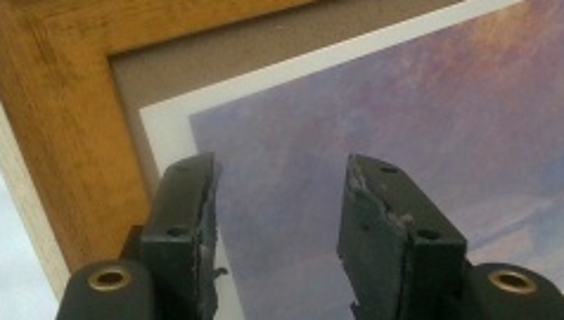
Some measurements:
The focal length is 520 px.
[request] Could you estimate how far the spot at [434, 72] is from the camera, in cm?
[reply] 15.3 cm
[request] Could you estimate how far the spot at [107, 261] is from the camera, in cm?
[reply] 6.9 cm
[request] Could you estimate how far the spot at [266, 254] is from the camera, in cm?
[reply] 14.9 cm
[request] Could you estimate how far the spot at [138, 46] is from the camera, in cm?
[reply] 11.3 cm
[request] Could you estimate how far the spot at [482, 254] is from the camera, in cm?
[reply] 19.1 cm
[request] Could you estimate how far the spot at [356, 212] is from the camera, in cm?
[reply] 9.8 cm
